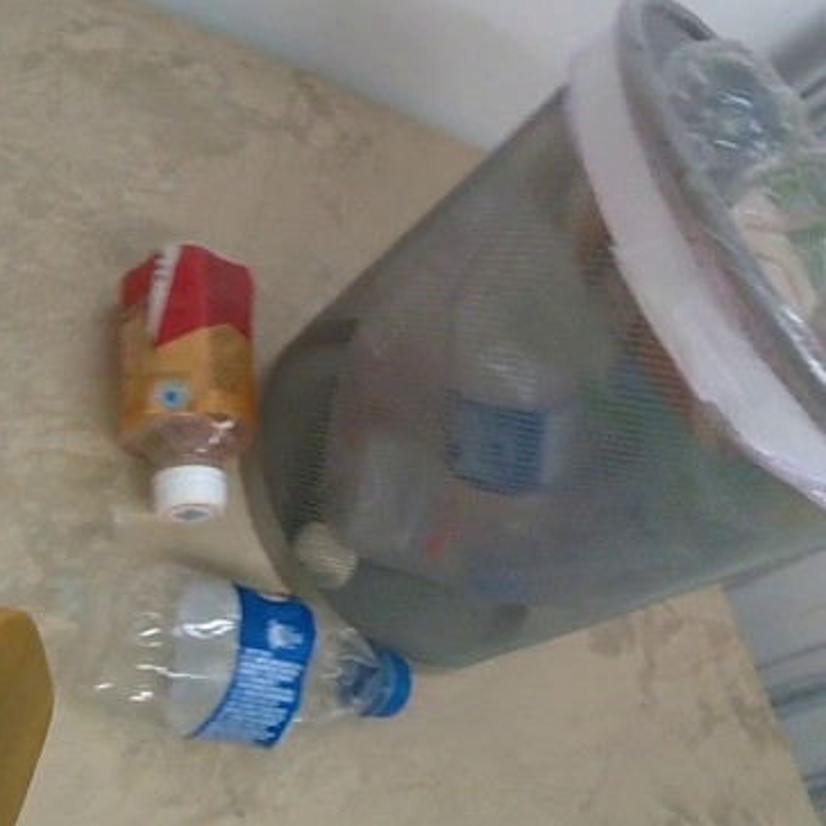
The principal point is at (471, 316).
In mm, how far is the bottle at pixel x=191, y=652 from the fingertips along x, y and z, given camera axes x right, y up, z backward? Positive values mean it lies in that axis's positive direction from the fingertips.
(-110, -97, -249)

